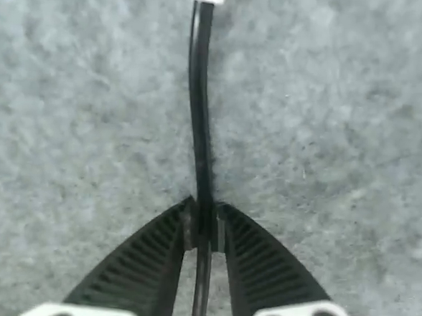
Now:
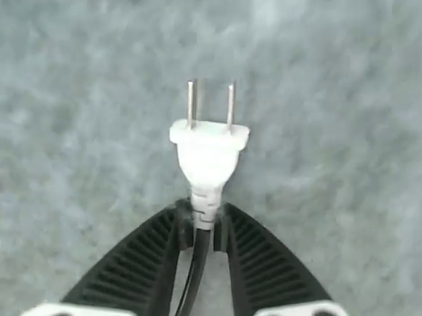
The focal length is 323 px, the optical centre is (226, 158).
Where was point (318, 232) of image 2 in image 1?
[288, 54]
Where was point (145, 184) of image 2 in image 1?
[38, 15]
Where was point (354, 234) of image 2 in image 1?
[342, 50]
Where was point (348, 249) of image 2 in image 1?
[337, 73]
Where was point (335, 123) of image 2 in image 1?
out of view
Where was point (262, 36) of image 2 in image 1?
out of view
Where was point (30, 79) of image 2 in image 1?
out of view
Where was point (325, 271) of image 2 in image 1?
[311, 111]
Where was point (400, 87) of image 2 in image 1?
out of view
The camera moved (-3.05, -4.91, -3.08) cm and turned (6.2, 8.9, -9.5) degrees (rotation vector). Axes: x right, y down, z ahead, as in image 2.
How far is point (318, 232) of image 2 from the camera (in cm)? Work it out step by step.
Match in image 1: (288, 54)
Lens distortion: small
Without the rotation = (288, 54) rotated by (-6.2, -8.9, 9.5) degrees = (249, 100)
Shift in y = 100 - 232 = -132 px
Pixels from centre = 100 - 158 = -58 px
Depth = (focal length · move down - pixels from centre · move ahead) / shift = (323 · (-4.91) - (-58) · (-3.08)) / (-132) = (-1585.93 - 178.64) / (-132) = -1764.57 / (-132) = 13.4 cm
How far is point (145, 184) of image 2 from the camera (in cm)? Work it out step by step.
Match in image 1: (38, 15)
Lens distortion: small
Without the rotation = (38, 15) rotated by (-6.2, -8.9, 9.5) degrees = (2, 8)
Shift in y = 8 - 184 = -176 px
Pixels from centre = 8 - 158 = -150 px
Depth = (focal length · move down - pixels from centre · move ahead) / shift = (323 · (-4.91) - (-150) · (-3.08)) / (-176) = (-1585.93 - 462) / (-176) = -2047.93 / (-176) = 11.6 cm
